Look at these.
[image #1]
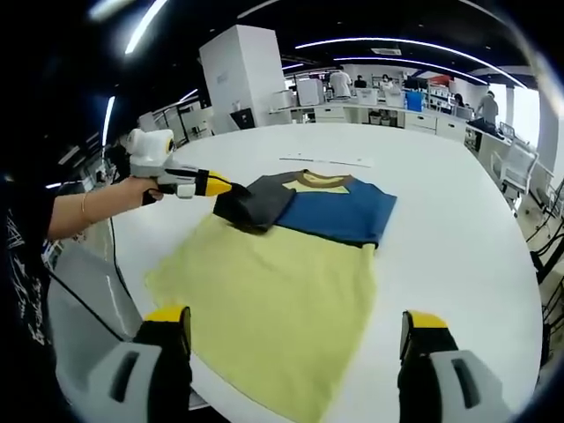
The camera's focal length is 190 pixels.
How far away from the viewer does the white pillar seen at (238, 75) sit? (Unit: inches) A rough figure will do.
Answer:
I'd say 84 inches.
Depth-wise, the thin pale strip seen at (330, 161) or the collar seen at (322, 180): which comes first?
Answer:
The nearer one is the collar.
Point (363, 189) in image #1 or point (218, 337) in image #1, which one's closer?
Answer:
Point (218, 337) in image #1, it seems.
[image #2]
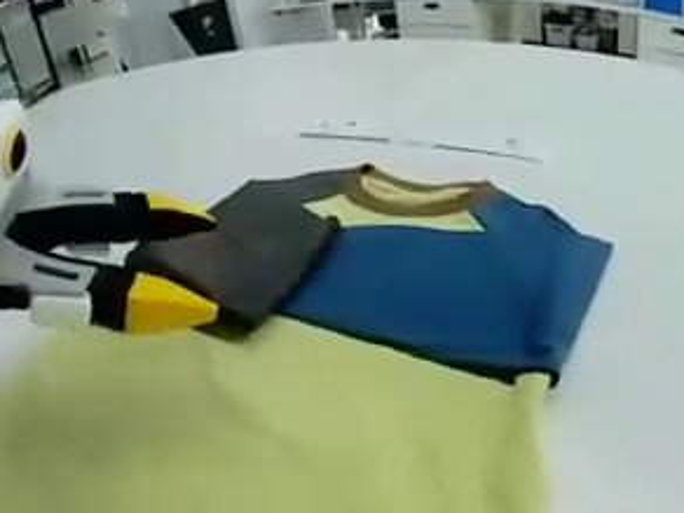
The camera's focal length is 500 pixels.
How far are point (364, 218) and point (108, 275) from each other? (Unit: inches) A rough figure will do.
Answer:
About 9 inches apart.
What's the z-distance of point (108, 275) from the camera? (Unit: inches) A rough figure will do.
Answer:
Estimated at 9 inches.
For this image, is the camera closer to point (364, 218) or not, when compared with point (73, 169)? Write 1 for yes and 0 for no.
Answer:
1
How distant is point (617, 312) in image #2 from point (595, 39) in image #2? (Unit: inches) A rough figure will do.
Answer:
196 inches
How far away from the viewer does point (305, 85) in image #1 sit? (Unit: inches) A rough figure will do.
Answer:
It's about 78 inches away.
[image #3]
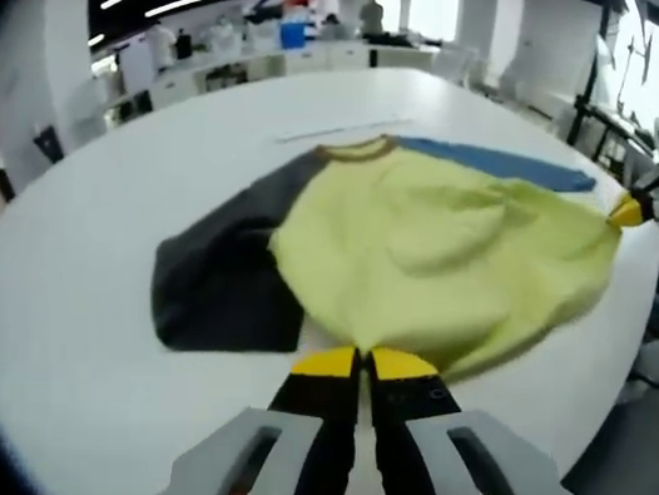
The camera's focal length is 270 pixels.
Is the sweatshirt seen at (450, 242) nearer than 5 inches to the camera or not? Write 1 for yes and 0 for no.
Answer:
0
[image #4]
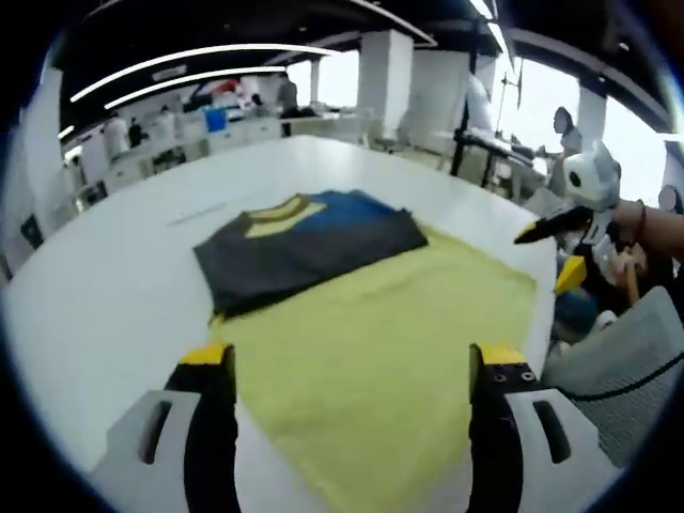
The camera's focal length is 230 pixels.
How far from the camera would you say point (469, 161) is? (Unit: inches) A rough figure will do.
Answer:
About 68 inches from the camera.
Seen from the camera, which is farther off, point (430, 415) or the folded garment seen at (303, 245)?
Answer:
I think the folded garment seen at (303, 245).
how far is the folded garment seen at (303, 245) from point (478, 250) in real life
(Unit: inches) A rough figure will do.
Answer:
~11 inches
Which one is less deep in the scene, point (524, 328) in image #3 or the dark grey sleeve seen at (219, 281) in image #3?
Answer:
Looks like point (524, 328) in image #3.
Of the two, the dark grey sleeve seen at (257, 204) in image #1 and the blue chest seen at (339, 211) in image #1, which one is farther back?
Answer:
It would be the dark grey sleeve.
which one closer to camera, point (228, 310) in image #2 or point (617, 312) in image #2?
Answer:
Point (617, 312) in image #2 is in front.
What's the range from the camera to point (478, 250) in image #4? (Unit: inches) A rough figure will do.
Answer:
13 inches from the camera.
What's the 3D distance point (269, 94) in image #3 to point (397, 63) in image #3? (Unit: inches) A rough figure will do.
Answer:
I'd say 114 inches.
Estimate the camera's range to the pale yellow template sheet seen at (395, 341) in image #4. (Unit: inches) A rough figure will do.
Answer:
8 inches, roughly.
